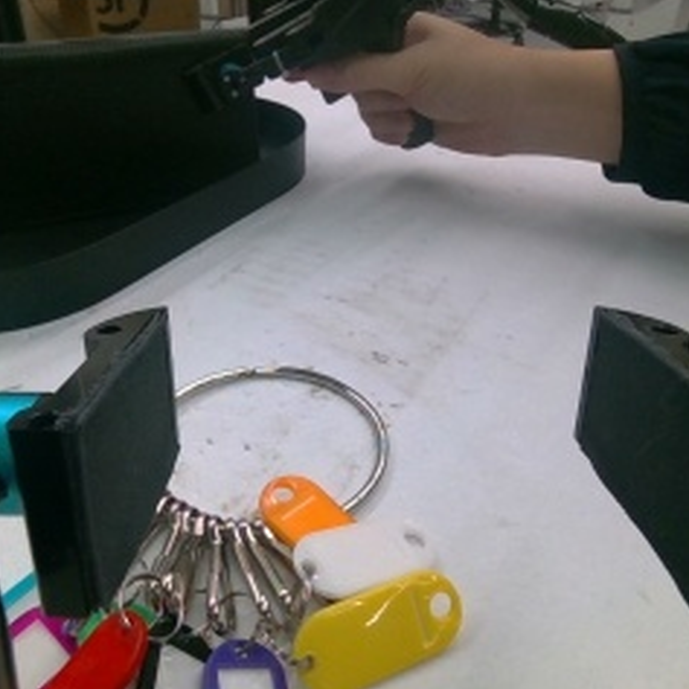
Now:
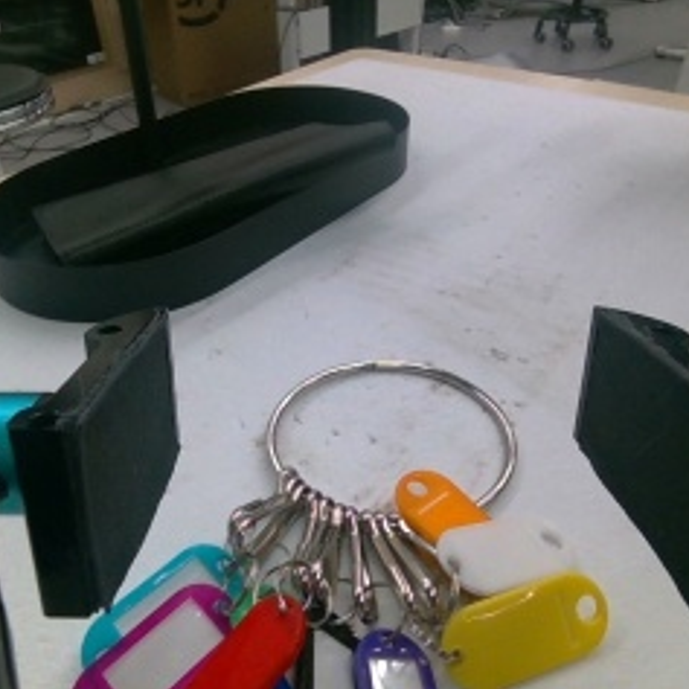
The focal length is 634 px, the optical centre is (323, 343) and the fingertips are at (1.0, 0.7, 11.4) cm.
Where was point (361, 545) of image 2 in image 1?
[223, 554]
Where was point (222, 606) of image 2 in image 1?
[70, 625]
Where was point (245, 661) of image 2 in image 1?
[86, 680]
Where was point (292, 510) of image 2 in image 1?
[155, 522]
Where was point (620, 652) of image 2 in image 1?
[474, 647]
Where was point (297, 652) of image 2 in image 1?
[137, 669]
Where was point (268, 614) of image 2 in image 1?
[111, 632]
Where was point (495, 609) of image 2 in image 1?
[348, 611]
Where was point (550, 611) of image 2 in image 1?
[405, 611]
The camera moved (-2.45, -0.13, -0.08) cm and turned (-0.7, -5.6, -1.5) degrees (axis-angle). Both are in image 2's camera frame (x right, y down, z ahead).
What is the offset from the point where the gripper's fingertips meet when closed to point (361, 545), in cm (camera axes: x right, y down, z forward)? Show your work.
In image 1: (223, 554)
Lens distortion: small
Without the rotation = (223, 554) rotated by (0.7, 5.6, 1.5) degrees = (281, 541)
Parallax in x = 281 - 361 = -80 px
Pixels from centre = 281 - 323 = -42 px
Depth = (focal length × move right - pixels from centre × move ahead) / parallax = (634 × (-2.45) - (-42) × (-0.08)) / (-80) = (-1553.3 - 3.36) / (-80) = -1556.66 / (-80) = 19.5 cm
Right of the camera = (x - centre x) × depth / focal length = (361 - 323) × 19.5 / 634 = 1.2 cm
Down from the camera = (y - centre y) × depth / focal length = (545 - 343) × 19.5 / 634 = 6.2 cm
Offset = (right, down, depth) - fingertips = (1.2, 6.2, 19.5) - (1.0, 0.7, 11.4) = (0.2, 5.5, 8.1) cm
Between the fingers? no
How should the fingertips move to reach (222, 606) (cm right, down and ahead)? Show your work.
In image 1: (70, 625)
Lens distortion: small
Without the rotation = (70, 625) rotated by (0.7, 5.6, 1.5) degrees = (134, 601)
Parallax in x = 134 - 222 = -88 px
Pixels from centre = 134 - 323 = -189 px
Depth = (focal length × move right - pixels from centre × move ahead) / parallax = (634 × (-2.45) - (-189) × (-0.08)) / (-88) = (-1553.3 - 15.12) / (-88) = -1568.42 / (-88) = 17.8 cm
Right of the camera = (x - centre x) × depth / focal length = (222 - 323) × 17.8 / 634 = -2.8 cm
Down from the camera = (y - centre y) × depth / focal length = (606 - 343) × 17.8 / 634 = 7.4 cm
Offset = (right, down, depth) - fingertips = (-2.8, 7.4, 17.8) - (1.0, 0.7, 11.4) = (-3.8, 6.7, 6.4) cm
Between the fingers? no
